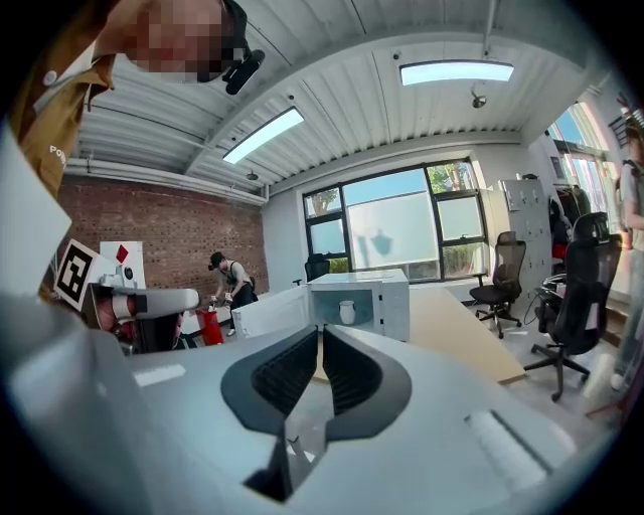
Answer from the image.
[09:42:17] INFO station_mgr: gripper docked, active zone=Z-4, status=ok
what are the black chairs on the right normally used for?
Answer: they're normally used for sitting on, like when working at a desk.
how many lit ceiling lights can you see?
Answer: there are two lit ceiling lights.
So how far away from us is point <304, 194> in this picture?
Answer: 3.37 m from the camera.
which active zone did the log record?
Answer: the log recorded the active zone as Z-4.
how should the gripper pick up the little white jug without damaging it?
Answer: close the jaws slowly around its body and use a light grip, since it could be breakable.
